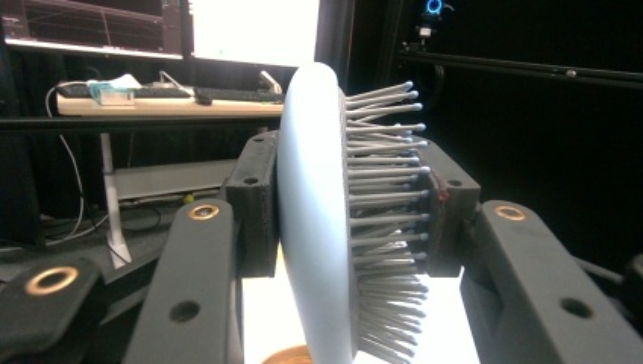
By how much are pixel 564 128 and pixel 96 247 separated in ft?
6.390

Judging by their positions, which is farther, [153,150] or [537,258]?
[153,150]

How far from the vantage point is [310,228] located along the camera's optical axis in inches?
3.13

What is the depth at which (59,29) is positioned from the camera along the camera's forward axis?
1.184 metres

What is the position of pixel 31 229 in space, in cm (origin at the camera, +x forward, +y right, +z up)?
(128.9, -114.9, -18.7)

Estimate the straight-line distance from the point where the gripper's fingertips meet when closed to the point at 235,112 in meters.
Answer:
1.180

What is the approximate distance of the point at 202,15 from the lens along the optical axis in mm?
1418

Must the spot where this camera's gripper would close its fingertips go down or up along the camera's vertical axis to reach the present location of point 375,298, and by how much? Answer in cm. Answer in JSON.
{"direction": "down", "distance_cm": 3.9}

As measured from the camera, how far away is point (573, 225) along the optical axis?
1.067 metres

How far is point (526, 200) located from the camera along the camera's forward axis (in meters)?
1.177

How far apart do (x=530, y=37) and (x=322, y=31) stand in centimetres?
96.3

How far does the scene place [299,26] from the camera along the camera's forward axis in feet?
5.308

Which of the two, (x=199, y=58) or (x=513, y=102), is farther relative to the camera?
(x=199, y=58)

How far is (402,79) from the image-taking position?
5.016 ft

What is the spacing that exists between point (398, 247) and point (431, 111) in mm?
1493

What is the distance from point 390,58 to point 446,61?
250 mm

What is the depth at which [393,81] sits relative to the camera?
1.492 metres

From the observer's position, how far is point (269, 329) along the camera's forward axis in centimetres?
38.9

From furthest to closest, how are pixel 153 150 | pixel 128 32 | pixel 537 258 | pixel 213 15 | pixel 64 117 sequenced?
pixel 153 150, pixel 213 15, pixel 128 32, pixel 64 117, pixel 537 258

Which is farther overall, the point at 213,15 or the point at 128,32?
the point at 213,15

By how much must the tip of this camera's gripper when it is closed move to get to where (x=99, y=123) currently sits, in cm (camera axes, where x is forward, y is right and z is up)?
(77.9, -60.9, 15.5)

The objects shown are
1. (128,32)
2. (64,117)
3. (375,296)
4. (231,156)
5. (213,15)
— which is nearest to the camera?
(375,296)

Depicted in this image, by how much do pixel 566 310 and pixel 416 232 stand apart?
0.131 ft

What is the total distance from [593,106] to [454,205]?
120.6 centimetres

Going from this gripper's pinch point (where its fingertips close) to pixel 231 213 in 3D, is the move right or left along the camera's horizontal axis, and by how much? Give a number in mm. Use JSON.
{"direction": "left", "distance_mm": 27}

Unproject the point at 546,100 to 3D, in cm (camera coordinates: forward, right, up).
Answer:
(107.7, 74.1, 26.9)

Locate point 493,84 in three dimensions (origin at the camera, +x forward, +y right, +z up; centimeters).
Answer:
(122.0, 63.9, 36.6)
